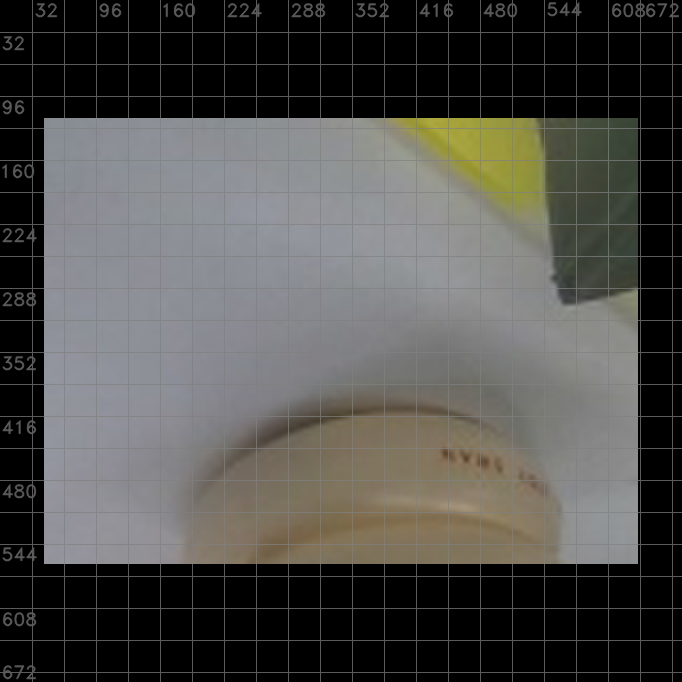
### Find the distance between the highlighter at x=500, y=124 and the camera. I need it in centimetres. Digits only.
15.9

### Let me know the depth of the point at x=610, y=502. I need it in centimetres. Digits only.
29.7

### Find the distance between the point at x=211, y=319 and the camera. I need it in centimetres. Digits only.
20.5

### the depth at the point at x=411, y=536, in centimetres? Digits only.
21.1

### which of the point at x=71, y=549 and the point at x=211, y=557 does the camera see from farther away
point at x=71, y=549

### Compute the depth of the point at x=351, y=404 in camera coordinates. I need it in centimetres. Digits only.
23.7

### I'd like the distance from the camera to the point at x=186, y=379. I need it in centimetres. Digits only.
21.9

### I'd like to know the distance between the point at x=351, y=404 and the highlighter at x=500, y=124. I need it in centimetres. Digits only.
9.7

